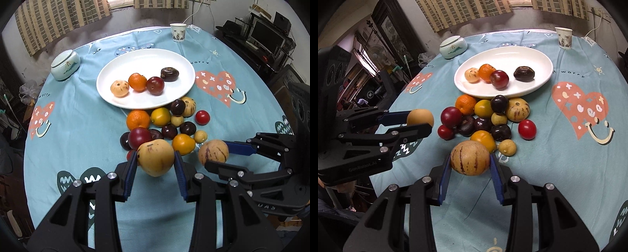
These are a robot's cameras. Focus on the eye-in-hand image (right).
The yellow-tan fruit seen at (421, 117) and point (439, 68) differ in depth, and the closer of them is the yellow-tan fruit seen at (421, 117).
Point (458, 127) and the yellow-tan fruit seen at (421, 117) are 9.7 cm apart.
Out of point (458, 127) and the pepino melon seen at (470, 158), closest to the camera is the pepino melon seen at (470, 158).
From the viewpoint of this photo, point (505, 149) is 16.6 cm away.
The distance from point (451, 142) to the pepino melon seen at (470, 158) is 13.3 cm.
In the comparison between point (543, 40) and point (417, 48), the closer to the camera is point (543, 40).
